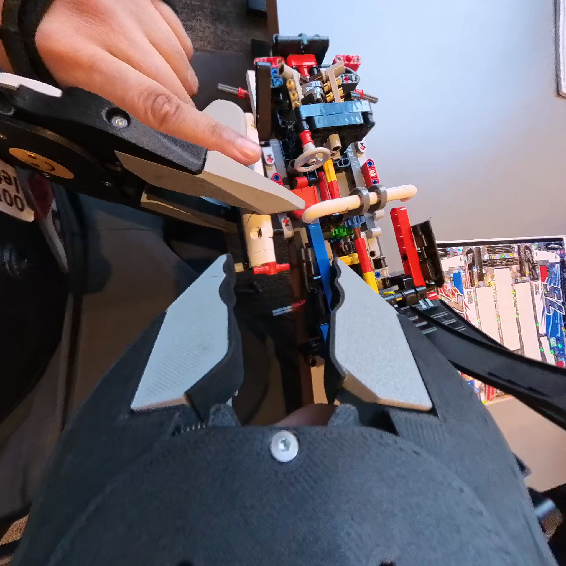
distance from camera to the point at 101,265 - 0.248m
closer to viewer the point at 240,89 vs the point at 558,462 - The point at 240,89
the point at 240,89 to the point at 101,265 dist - 0.214m
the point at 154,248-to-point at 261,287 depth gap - 0.072m
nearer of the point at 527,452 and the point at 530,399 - The point at 530,399
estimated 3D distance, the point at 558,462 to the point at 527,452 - 0.044m
